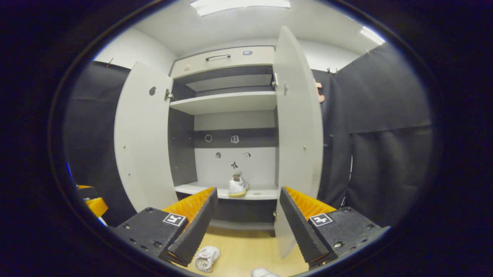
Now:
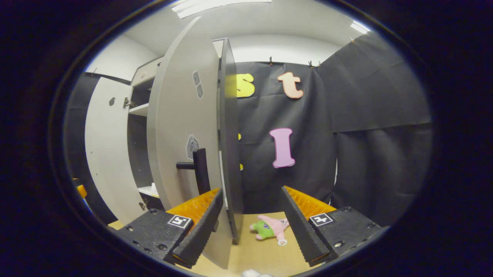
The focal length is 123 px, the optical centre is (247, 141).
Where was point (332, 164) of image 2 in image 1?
[348, 162]
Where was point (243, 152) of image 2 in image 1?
hidden
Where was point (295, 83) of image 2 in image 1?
[318, 88]
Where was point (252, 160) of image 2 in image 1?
hidden
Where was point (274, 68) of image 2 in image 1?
hidden
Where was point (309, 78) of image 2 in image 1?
[328, 83]
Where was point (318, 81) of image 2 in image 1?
[336, 87]
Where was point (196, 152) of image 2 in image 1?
moved
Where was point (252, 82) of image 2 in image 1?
hidden
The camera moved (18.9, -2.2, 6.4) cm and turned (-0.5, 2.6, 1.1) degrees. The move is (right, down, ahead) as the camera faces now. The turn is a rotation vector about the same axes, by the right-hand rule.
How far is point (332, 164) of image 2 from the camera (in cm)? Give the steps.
Match in image 1: (348, 162)
Lens distortion: too large to triangulate
Depth ≈ 78.6 cm
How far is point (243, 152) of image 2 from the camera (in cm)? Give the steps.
Match in image 1: hidden, so can't triangulate
Depth ≈ 86.0 cm
